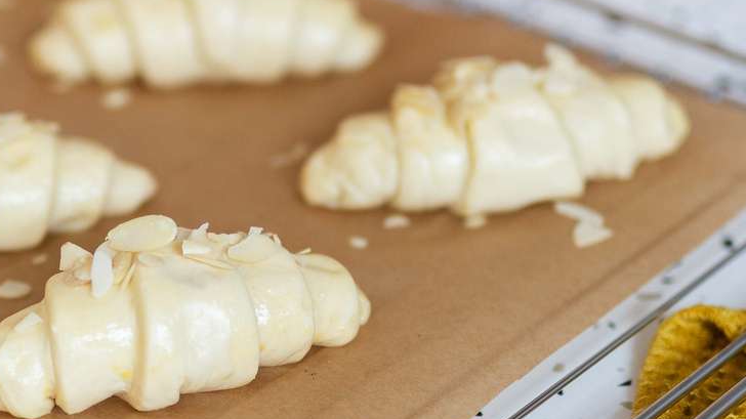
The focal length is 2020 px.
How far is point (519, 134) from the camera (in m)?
0.81
